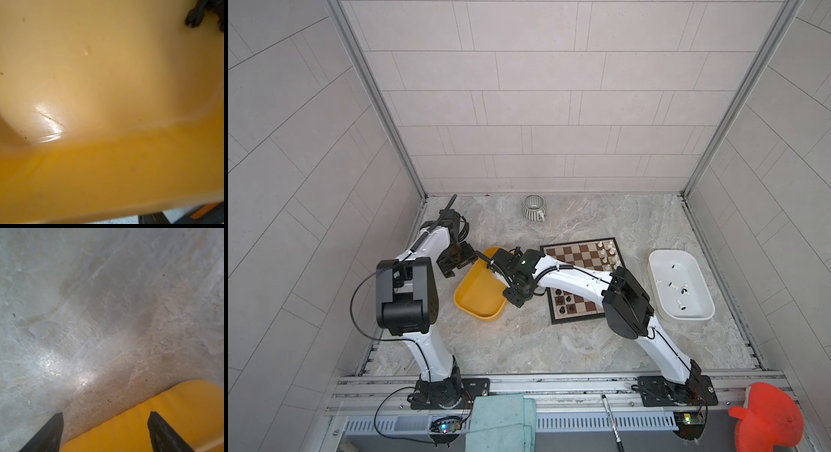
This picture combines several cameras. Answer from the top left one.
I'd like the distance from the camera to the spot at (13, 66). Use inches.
3.7 in
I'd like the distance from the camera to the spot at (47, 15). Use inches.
3.5 in
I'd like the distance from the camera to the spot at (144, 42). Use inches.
3.8 in
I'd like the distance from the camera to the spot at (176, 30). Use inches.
3.9 in
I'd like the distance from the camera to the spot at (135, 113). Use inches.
4.2 in
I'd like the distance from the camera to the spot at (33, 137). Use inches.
4.1 in
